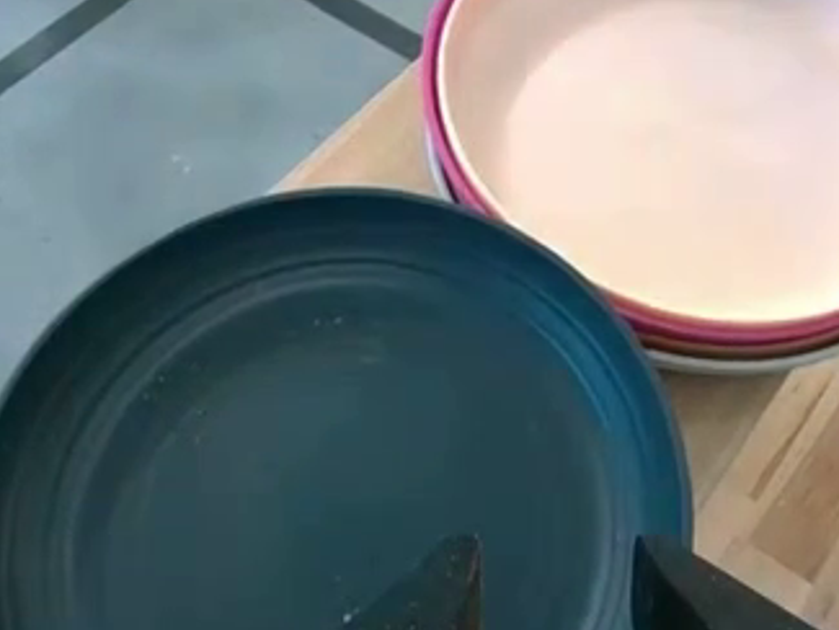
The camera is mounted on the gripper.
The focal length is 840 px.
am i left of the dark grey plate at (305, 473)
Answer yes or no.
no
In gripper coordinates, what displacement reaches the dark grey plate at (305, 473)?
left by 65 mm; down by 41 mm; forward by 131 mm
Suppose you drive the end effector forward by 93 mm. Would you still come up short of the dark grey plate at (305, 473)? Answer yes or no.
yes
